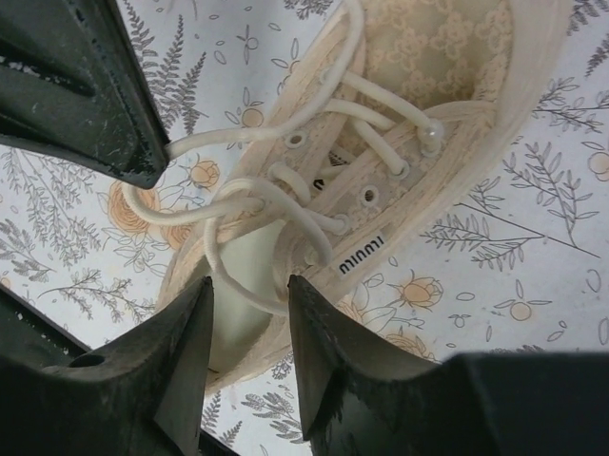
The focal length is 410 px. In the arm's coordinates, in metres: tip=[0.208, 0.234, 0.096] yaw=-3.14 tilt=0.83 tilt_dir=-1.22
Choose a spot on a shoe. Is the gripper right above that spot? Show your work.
Shoe: at (415, 85)
Spot straight below the gripper: (263, 275)
Gap right in the picture: about 0.054 m
Gap up in the picture: about 0.079 m
Picture right, in the arm's axes = (cos(yaw), sin(yaw)) = (cos(-3.14), sin(-3.14)) = (-1.000, -0.002)
Picture up, in the arm's axes = (-sin(yaw), cos(yaw)) = (0.002, -1.000)
Move = gap right * picture right + gap up * picture up = 0.054 * (-1.000, -0.002) + 0.079 * (0.002, -1.000) = (-0.054, -0.079) m
Goal = tip + move = (0.208, 0.234) + (-0.054, -0.079) = (0.154, 0.155) m
Distance to move = sqrt((-0.054)^2 + (-0.079)^2) = 0.096 m
Lined up (within 0.02 m)? 0.096 >= 0.02, so no
